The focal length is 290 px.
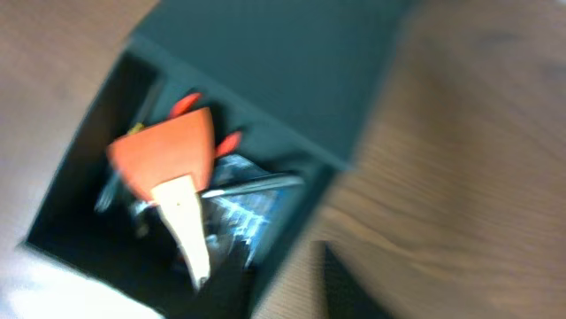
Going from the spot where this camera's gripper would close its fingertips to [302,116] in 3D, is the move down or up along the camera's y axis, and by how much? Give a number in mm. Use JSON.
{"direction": "up", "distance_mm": 69}

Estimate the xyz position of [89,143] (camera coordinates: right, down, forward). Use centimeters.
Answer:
(-15.9, -1.2, 23.7)

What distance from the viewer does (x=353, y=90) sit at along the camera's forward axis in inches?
10.10

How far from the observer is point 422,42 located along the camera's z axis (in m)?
0.309

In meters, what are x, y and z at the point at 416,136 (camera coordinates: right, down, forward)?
(0.152, -0.025, 0.321)

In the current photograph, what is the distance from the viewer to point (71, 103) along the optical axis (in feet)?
0.942

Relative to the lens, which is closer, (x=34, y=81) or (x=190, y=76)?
(x=190, y=76)

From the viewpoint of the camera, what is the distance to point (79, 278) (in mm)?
309

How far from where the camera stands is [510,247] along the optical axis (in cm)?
34.8

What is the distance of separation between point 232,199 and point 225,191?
2.2 centimetres

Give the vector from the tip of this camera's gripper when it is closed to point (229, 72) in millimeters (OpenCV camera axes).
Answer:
(-40, -102, 130)

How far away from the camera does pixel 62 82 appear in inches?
11.18

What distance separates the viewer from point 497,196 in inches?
13.32

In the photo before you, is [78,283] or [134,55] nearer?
[134,55]

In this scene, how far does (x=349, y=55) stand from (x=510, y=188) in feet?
0.846

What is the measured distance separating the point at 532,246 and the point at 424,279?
0.142 meters

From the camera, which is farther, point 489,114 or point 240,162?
point 489,114

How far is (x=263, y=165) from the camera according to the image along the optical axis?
30.7cm

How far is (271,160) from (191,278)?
0.147 metres

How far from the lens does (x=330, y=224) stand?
0.326 m

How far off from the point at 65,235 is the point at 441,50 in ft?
1.365

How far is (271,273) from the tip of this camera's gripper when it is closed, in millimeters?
177

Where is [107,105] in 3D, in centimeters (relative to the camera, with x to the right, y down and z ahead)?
(-13.9, -4.3, 22.9)

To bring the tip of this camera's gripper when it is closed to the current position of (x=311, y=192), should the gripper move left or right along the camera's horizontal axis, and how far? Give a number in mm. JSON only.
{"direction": "right", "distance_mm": 32}

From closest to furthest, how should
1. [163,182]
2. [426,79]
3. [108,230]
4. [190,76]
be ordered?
[190,76], [163,182], [108,230], [426,79]

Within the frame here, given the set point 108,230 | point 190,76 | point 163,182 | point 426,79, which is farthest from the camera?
point 426,79

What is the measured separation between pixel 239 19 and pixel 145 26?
0.074 metres
